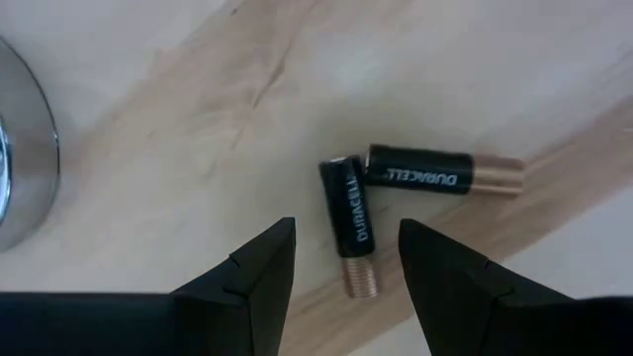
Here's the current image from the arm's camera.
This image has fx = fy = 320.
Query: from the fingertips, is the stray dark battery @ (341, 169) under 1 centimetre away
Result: no
